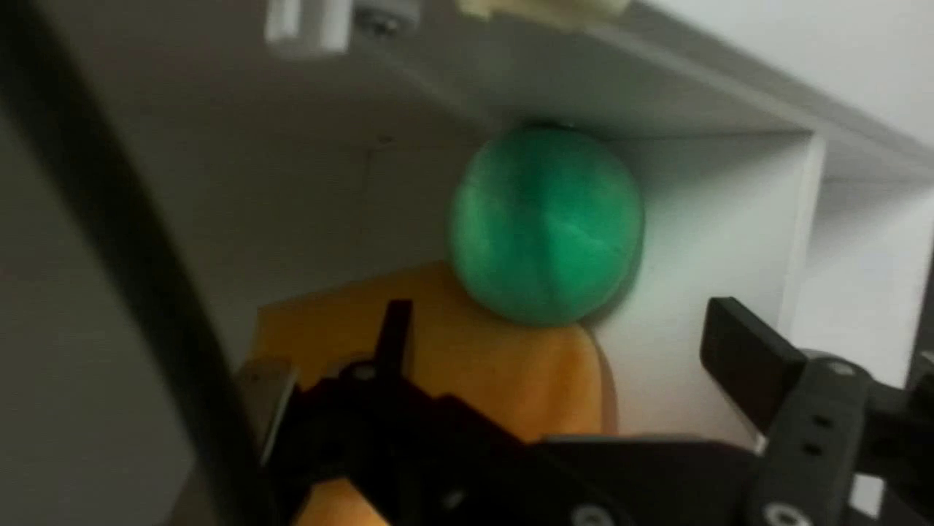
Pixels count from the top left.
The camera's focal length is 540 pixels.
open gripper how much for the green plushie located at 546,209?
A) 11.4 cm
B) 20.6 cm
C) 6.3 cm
C
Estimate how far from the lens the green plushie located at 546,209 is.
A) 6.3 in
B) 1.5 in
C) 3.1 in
A
